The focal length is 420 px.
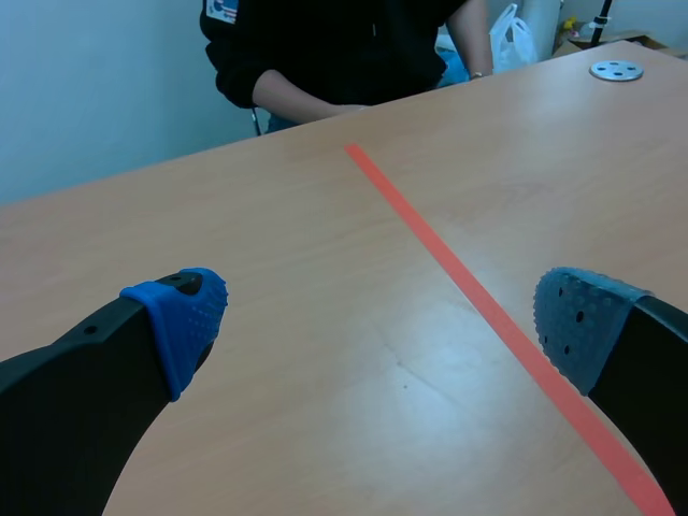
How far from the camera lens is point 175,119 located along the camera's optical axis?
36.76 inches

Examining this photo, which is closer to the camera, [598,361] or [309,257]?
[598,361]

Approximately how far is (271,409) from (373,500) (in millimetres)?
97

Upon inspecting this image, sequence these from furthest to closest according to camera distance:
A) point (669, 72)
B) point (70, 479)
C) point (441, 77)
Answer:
point (441, 77)
point (669, 72)
point (70, 479)

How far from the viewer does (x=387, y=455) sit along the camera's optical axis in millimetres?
285

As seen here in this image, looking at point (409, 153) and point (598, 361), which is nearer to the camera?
point (598, 361)

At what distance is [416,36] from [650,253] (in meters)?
0.655

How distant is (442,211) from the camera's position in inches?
18.10

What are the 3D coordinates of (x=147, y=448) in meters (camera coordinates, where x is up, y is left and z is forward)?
(-0.131, 0.143, 0.299)

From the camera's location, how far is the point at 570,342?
98 millimetres

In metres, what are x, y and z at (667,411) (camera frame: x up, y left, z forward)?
(-0.027, -0.058, 0.077)

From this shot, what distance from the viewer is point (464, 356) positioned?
333 millimetres

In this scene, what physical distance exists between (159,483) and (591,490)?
11.02 inches

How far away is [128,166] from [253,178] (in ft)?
1.742

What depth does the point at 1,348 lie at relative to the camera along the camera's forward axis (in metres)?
0.373

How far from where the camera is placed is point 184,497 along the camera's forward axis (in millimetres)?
276

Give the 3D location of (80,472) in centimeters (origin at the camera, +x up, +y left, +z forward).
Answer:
(-3.5, 4.5, 7.1)

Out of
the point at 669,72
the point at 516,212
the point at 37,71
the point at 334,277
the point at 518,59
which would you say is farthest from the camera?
the point at 518,59

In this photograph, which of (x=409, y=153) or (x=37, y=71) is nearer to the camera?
(x=409, y=153)

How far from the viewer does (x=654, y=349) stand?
0.253ft

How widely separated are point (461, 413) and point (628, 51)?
76.0cm

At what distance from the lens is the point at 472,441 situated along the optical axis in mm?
287

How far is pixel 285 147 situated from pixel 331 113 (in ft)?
0.896
